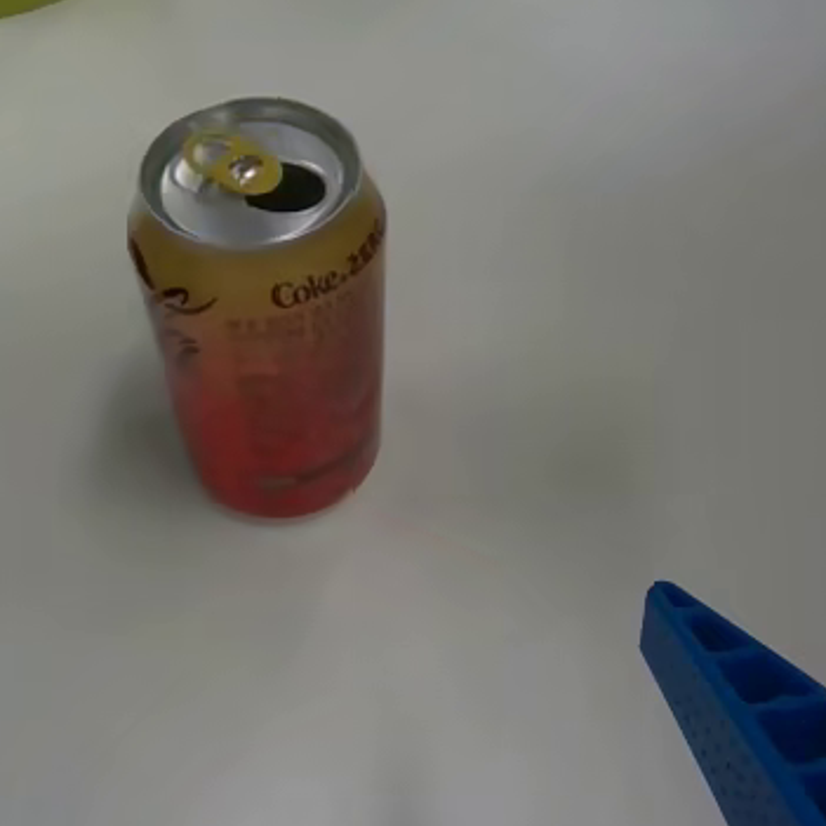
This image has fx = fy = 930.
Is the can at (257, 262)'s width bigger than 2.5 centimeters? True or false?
true

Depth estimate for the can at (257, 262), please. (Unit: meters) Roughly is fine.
roughly 0.21 meters

